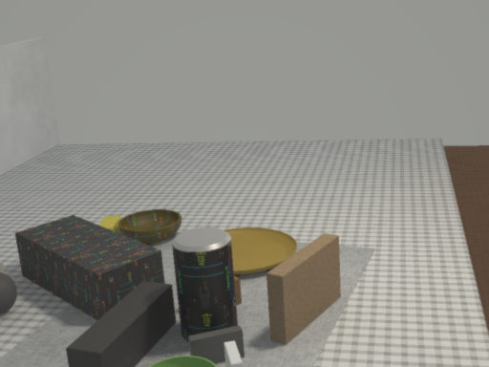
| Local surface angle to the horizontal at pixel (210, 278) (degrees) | 90° |
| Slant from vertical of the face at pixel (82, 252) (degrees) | 90° |
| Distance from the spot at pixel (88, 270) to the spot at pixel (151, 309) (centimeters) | 11 cm |
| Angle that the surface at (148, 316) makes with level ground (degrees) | 90° |
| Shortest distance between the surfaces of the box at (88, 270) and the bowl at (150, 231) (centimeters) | 7 cm |
